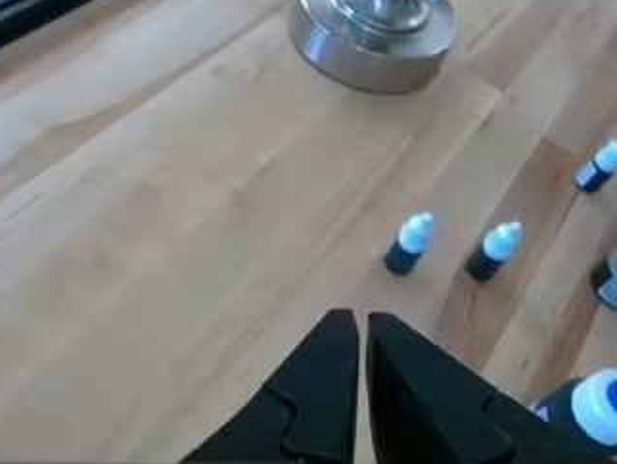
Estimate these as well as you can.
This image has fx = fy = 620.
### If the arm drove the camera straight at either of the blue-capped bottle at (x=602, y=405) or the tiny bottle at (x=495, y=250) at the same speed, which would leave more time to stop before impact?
the tiny bottle

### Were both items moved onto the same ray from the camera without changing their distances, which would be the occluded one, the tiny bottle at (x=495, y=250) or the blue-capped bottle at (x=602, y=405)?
the tiny bottle

